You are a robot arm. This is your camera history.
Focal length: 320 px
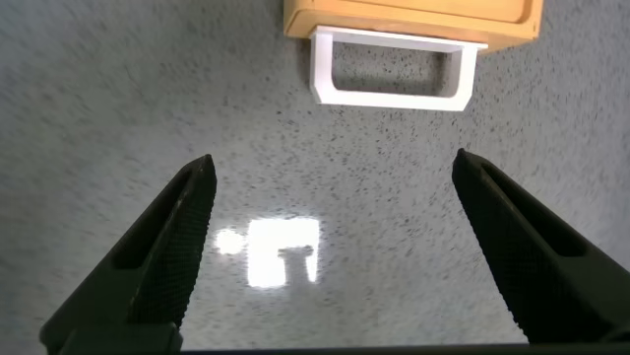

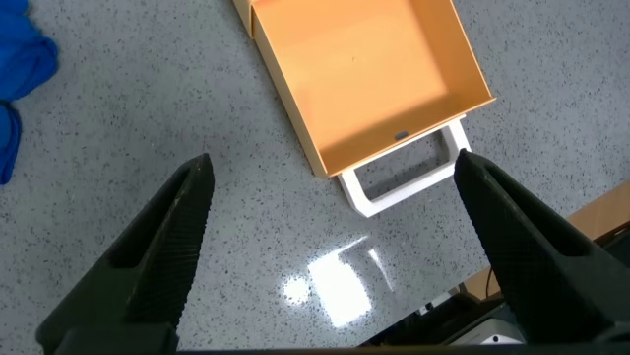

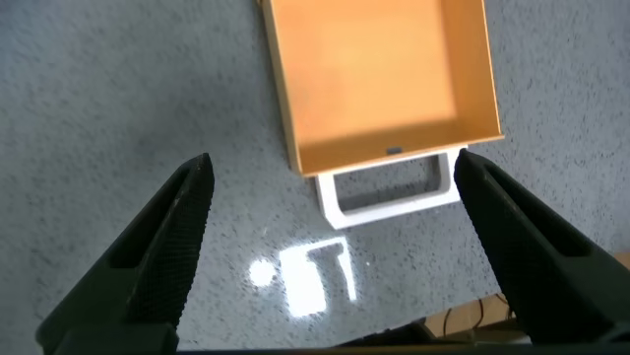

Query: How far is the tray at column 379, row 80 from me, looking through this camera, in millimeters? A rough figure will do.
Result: 335 mm
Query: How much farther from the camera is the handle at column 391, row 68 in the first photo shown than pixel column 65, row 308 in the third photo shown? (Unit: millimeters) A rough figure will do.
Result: 246 mm
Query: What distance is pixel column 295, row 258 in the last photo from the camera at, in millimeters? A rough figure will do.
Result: 324 mm
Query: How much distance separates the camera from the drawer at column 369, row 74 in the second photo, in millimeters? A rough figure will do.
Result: 369 mm
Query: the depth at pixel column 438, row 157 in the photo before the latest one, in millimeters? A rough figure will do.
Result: 378 mm
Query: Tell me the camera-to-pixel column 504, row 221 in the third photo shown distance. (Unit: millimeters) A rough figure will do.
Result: 98 mm
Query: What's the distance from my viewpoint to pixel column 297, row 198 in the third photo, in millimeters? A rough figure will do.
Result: 323 mm
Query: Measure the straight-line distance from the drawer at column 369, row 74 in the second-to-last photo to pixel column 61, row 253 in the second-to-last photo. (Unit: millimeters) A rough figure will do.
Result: 372 mm
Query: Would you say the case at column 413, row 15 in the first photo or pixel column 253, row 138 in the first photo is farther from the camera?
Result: Pixel column 253, row 138 in the first photo
